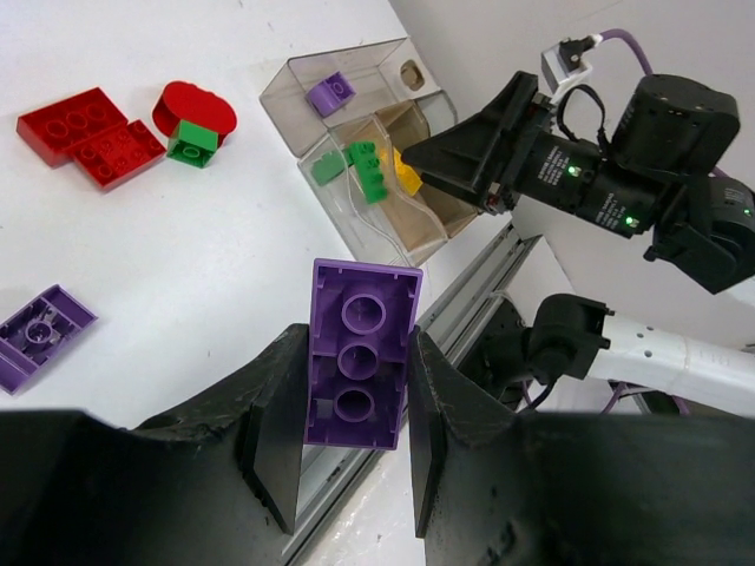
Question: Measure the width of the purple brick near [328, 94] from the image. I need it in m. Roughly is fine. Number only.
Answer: 0.03

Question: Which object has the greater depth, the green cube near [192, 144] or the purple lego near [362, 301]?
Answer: green cube

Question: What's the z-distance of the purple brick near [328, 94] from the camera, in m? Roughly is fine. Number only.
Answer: 0.51

